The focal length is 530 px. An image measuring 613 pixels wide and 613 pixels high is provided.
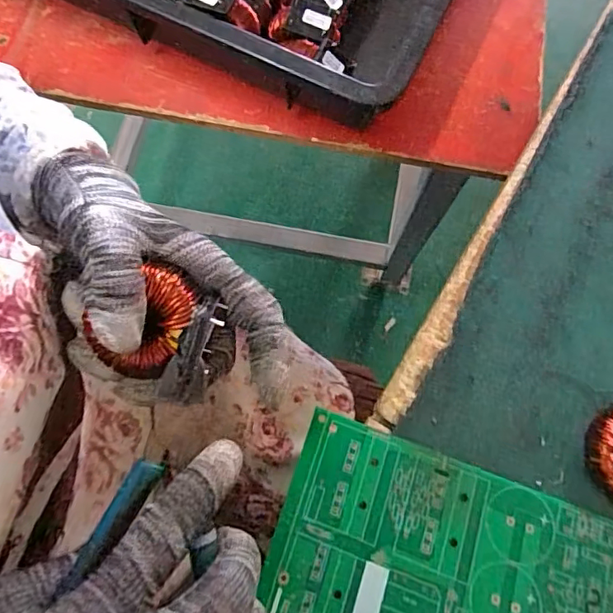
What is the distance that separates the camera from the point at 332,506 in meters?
0.314

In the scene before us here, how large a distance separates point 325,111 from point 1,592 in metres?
0.339

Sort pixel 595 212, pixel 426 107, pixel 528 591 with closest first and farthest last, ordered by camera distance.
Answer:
1. pixel 528 591
2. pixel 595 212
3. pixel 426 107

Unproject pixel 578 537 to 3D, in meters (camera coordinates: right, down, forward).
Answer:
(0.144, 0.115, 0.309)

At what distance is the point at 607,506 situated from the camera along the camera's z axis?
31.3 cm

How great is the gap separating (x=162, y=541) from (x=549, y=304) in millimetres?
247

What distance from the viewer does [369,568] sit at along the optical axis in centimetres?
30.9

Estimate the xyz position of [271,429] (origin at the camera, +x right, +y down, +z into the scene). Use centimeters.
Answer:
(-2.6, 8.5, 42.6)

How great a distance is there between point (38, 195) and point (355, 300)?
79.9 cm

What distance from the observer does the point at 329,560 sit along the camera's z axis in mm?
310

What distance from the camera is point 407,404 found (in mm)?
325

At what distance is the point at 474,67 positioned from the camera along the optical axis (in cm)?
40.2

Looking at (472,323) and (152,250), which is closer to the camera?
(152,250)

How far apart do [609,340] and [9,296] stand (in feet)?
1.067

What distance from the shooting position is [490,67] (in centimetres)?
40.4

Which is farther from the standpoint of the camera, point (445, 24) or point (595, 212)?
point (445, 24)

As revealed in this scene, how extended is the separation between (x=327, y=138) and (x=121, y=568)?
0.305 m

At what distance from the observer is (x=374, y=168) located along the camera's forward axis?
41.70 inches

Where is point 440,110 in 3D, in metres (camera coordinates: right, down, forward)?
(0.109, -0.161, 0.400)

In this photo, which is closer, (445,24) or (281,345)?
(281,345)

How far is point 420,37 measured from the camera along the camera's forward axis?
327mm

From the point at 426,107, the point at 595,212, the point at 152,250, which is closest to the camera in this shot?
the point at 152,250

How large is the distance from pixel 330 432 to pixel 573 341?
0.511ft
